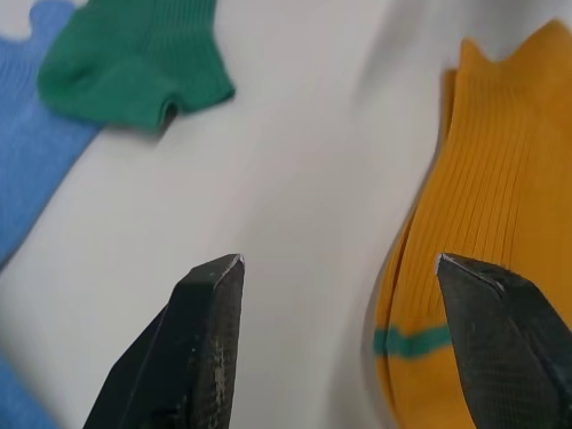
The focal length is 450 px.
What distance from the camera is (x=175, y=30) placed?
259mm

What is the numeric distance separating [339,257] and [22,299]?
0.410ft

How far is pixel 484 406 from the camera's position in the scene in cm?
7.6

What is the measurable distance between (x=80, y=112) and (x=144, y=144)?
0.114ft

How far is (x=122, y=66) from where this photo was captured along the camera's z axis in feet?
0.741

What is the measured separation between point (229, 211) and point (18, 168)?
10.0 cm

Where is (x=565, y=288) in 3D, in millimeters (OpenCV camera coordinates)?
(105, 28, 165)

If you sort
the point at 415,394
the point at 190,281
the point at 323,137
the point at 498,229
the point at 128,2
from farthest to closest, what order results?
the point at 128,2, the point at 323,137, the point at 498,229, the point at 415,394, the point at 190,281

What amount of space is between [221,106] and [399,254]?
0.120m

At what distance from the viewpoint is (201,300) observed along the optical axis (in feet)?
0.236

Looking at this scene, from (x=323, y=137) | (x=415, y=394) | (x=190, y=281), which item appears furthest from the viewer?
(x=323, y=137)

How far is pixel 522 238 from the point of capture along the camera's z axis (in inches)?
6.99

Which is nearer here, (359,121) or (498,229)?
(498,229)

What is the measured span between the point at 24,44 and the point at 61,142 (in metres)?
0.083

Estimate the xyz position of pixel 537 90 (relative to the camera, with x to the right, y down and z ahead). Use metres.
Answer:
(0.129, -0.064, 0.228)

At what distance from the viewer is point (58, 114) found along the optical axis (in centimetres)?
22.8

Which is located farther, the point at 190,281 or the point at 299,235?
the point at 299,235

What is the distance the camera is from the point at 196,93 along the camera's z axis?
23.0 centimetres

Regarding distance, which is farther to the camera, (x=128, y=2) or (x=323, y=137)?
(x=128, y=2)

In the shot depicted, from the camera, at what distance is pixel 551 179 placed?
0.196m

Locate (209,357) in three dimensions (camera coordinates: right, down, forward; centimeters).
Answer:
(-1.1, 2.1, 6.7)

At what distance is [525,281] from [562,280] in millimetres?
114

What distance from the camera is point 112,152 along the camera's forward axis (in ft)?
0.718
